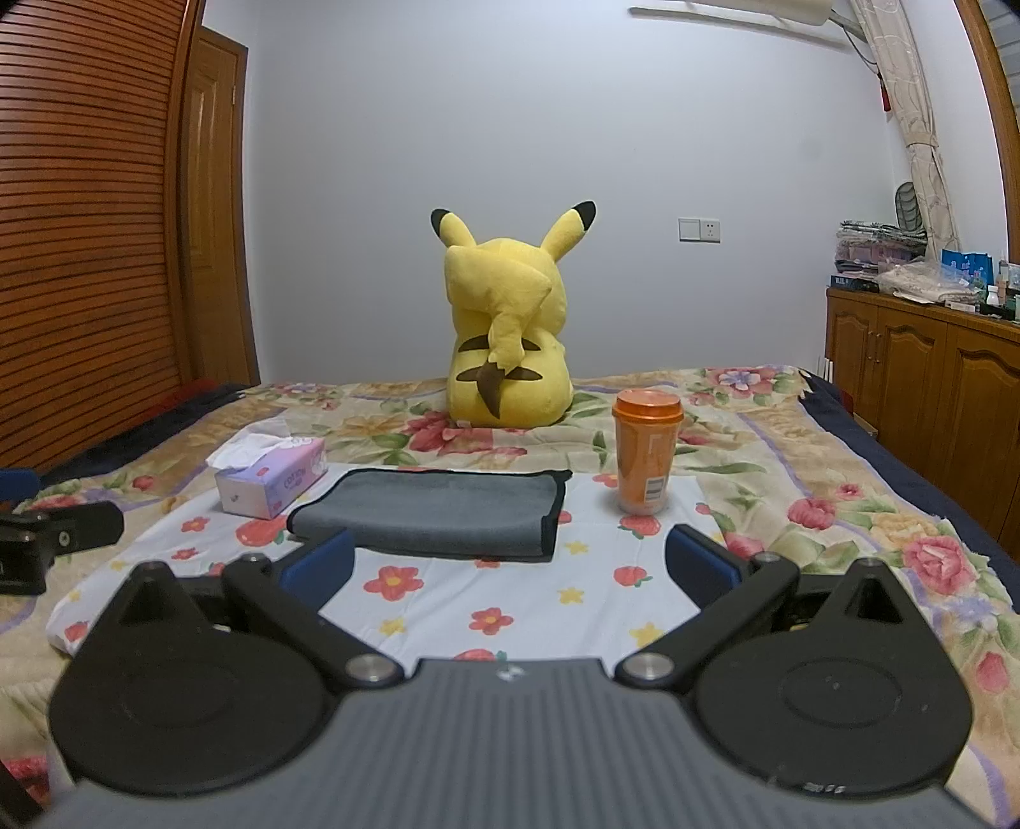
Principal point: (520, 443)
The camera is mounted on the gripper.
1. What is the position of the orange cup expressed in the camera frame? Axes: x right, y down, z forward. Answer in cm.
(14.4, -0.3, 48.5)
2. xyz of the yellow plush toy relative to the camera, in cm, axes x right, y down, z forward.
(-1.5, -22.5, 78.2)
